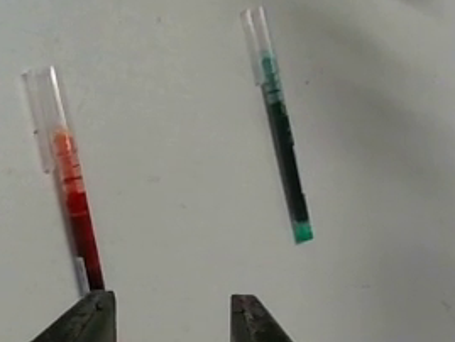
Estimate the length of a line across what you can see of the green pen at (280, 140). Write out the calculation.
Real span ≈ 14.2 cm
Edge pixels: (252, 8), (302, 241)
Span in the image = √((302 - 252)² + (241 - 8)²) = 238 px
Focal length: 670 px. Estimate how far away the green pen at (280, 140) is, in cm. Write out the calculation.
Depth = focal length × real span / span in the image = 670 × 14.2 / 238 = 40.0 cm
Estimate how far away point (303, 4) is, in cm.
42.7
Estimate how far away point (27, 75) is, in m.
0.285
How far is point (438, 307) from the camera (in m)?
0.531
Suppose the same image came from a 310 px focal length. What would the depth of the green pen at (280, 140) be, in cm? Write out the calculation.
Depth = focal length × real span / span in the image = 310 × 14.2 / 238 = 18.5 cm
